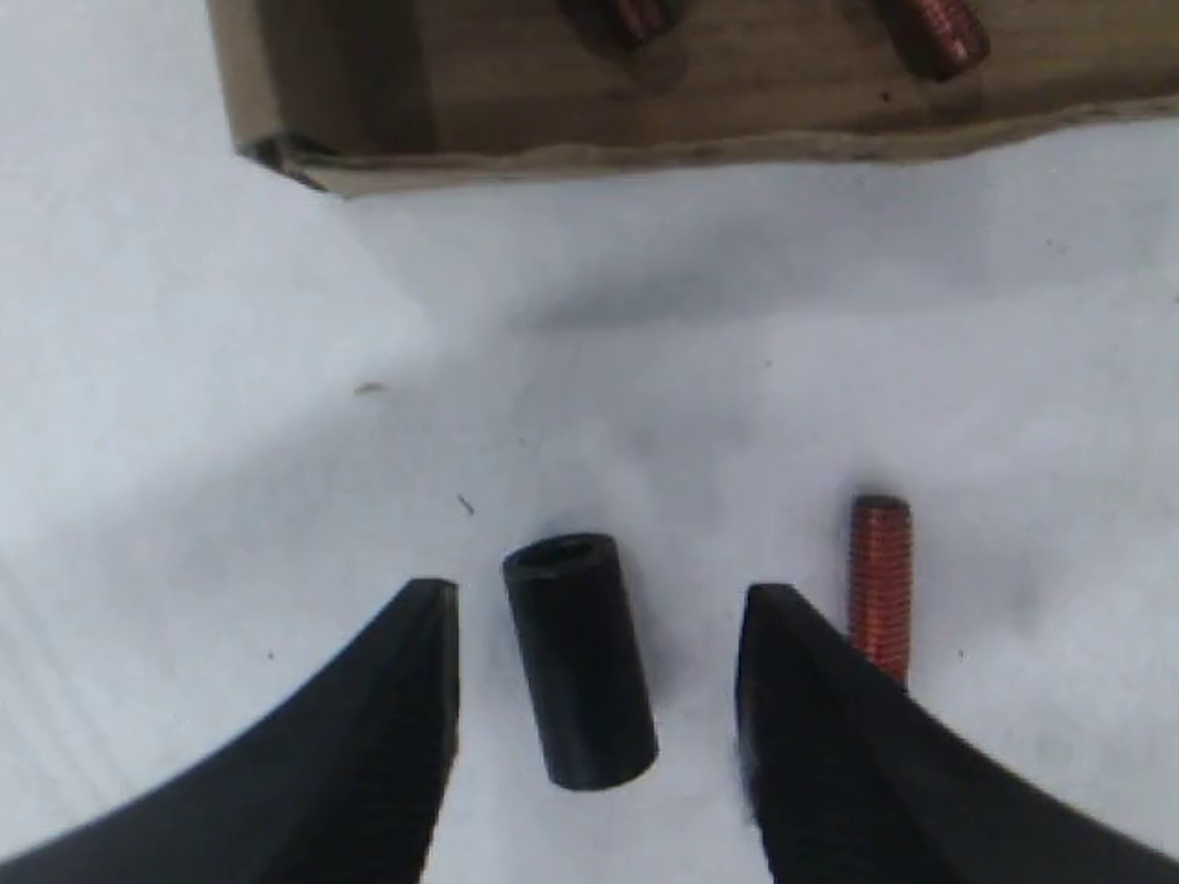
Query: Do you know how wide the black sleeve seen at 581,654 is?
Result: About 2 cm
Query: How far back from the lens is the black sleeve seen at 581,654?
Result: About 14 cm
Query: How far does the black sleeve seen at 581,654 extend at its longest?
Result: About 4 cm
